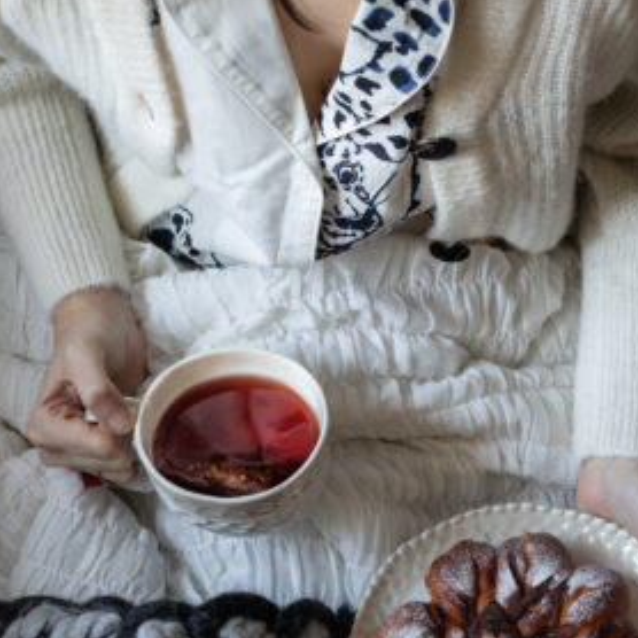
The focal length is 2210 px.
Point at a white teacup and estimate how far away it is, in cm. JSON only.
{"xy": [235, 506], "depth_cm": 115.4}
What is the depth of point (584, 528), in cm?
126.3
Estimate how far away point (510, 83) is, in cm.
120.3
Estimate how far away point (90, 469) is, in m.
1.264
